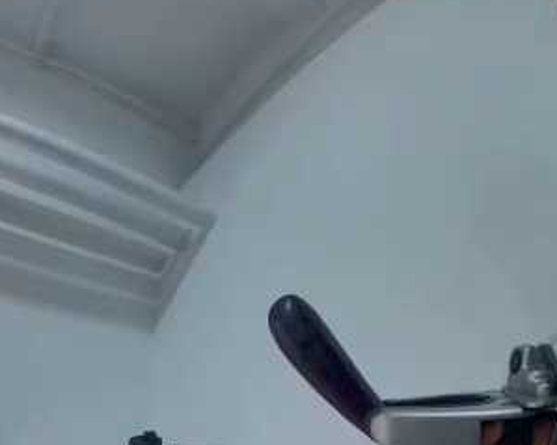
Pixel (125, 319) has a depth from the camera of 1.23 m.
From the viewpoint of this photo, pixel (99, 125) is 1.62 m away.
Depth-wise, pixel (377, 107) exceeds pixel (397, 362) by 0.38 m.
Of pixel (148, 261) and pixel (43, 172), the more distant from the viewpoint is pixel (148, 261).
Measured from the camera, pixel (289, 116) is 1.27 m away.
